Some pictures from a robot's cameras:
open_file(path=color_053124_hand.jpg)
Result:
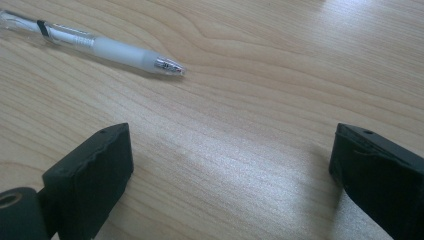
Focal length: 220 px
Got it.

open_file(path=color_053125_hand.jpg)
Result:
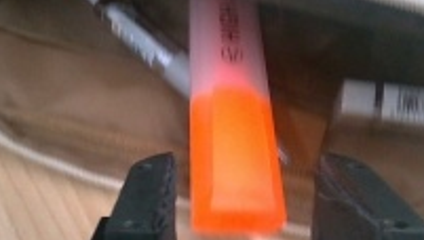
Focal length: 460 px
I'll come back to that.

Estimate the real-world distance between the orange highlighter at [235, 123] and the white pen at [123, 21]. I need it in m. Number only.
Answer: 0.078
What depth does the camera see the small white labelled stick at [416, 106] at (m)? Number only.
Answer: 0.145
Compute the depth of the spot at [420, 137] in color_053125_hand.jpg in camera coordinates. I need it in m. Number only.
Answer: 0.155
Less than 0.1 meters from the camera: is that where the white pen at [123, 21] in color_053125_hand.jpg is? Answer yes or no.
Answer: No
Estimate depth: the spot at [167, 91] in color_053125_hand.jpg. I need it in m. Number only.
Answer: 0.170
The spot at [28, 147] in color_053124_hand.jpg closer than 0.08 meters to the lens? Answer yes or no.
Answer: No
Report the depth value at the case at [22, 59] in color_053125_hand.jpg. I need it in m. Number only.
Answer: 0.180
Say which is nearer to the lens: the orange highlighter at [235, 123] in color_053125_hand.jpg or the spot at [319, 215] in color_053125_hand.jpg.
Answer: spot at [319, 215] in color_053125_hand.jpg
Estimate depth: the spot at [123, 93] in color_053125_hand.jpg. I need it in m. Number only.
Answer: 0.171
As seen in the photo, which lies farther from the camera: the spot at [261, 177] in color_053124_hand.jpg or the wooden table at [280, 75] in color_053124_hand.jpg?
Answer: wooden table at [280, 75] in color_053124_hand.jpg
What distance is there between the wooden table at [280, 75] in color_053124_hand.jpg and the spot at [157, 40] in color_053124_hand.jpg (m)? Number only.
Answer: 0.079
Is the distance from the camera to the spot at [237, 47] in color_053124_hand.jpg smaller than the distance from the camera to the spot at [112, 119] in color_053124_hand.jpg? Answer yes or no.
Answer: No
